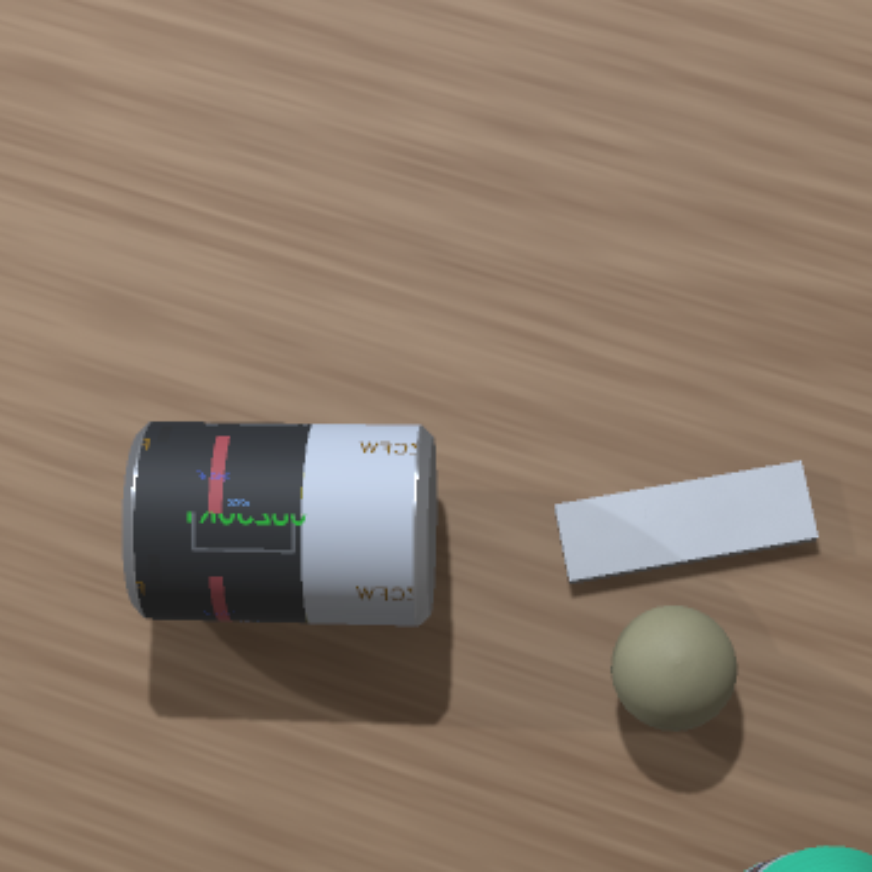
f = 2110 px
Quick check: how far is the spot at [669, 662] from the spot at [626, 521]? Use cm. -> 7.0 centimetres.
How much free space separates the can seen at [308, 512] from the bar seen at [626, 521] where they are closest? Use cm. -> 4.5 centimetres.
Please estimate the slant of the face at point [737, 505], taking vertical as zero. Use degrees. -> 90°.
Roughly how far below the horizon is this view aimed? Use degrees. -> 77°.
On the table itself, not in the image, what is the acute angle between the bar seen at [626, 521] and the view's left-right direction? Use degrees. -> 10°.
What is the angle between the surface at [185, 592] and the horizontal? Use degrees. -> 56°.
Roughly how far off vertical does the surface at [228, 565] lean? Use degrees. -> 54°.
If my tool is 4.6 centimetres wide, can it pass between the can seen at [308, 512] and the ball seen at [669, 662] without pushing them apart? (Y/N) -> Y.
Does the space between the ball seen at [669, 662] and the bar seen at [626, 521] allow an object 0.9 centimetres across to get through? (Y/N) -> Y.
